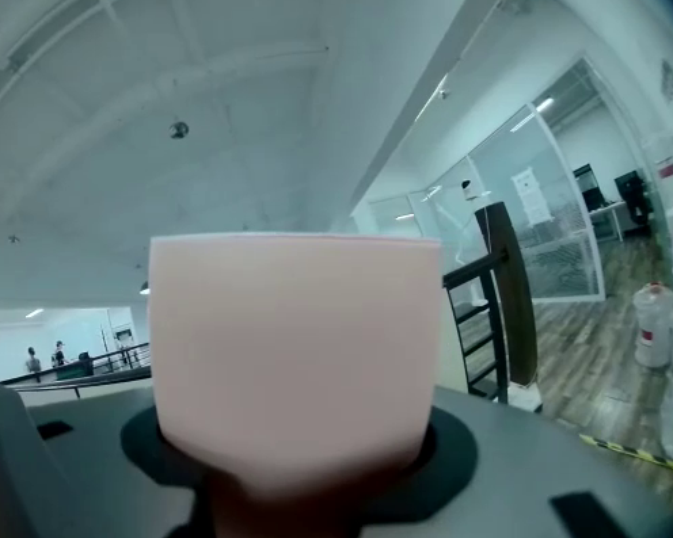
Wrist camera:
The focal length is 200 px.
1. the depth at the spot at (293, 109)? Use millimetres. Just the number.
2449
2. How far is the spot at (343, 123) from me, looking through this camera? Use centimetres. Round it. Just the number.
206
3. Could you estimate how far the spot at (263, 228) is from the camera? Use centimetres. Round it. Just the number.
599
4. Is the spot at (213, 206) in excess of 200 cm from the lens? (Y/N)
Y
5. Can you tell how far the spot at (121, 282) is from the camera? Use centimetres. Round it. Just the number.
376
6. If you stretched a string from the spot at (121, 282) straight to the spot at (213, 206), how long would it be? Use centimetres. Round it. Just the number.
362
